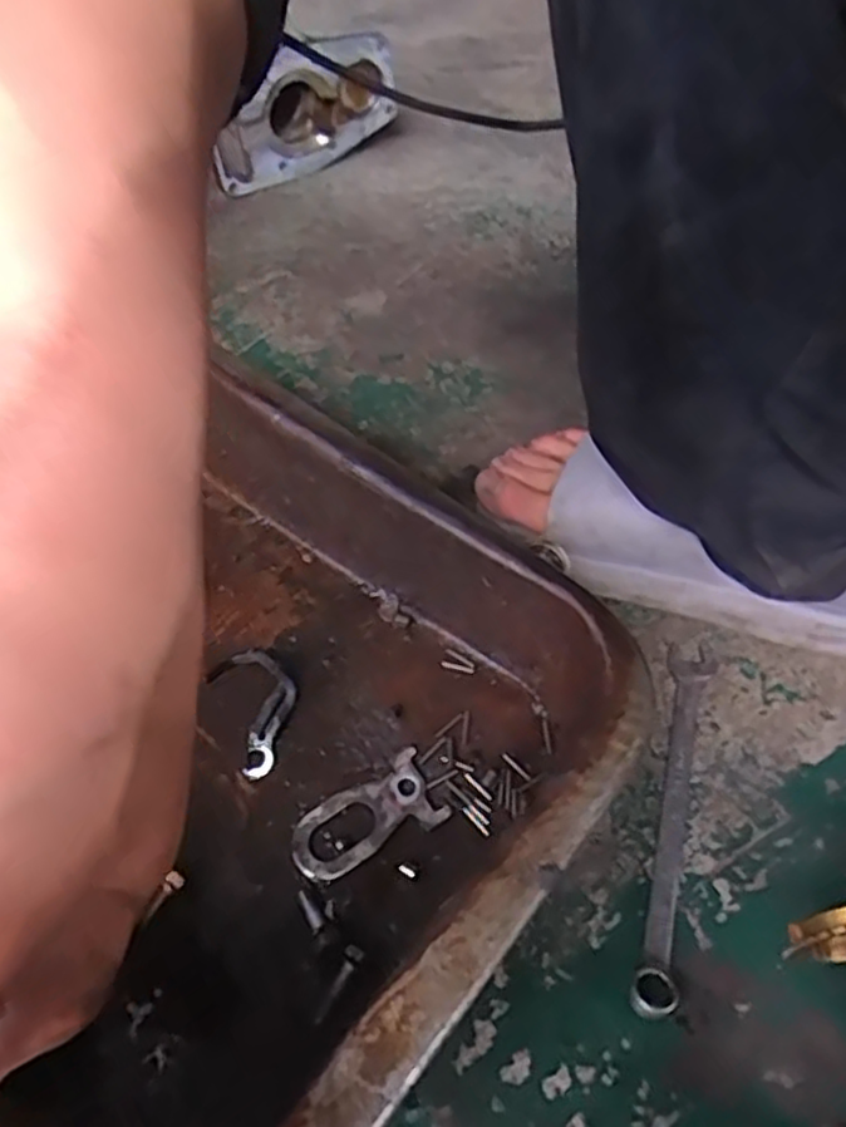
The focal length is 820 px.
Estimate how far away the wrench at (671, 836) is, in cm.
41.6
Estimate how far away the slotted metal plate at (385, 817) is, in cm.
40.0
